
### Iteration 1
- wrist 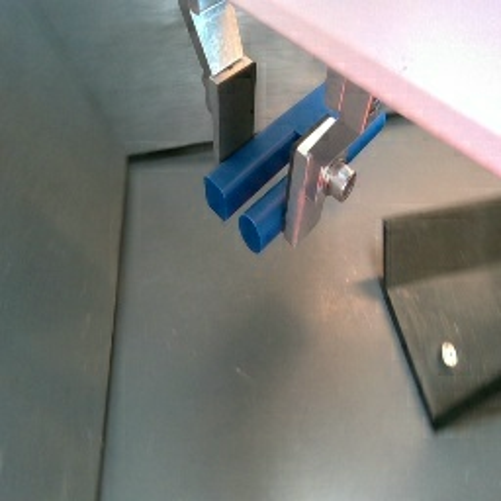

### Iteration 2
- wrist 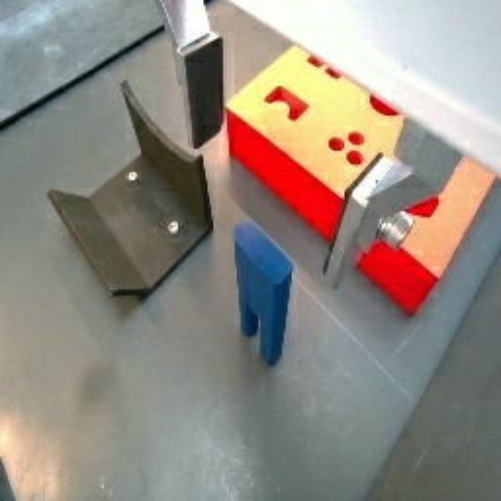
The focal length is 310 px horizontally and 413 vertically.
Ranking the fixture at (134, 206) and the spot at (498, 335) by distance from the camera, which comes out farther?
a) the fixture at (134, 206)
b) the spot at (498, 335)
a

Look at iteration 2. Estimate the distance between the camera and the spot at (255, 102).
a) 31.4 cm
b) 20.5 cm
a

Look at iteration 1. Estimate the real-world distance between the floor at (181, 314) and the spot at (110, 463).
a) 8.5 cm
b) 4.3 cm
a

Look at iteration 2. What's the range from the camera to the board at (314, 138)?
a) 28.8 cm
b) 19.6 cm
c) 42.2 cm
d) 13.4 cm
a

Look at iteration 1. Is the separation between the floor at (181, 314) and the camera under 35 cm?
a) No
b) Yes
b

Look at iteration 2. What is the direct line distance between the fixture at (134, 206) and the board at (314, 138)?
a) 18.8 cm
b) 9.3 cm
a

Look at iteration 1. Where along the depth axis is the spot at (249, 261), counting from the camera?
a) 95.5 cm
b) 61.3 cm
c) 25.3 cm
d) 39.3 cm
c

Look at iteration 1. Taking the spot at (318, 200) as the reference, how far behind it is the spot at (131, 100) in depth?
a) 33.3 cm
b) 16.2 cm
b

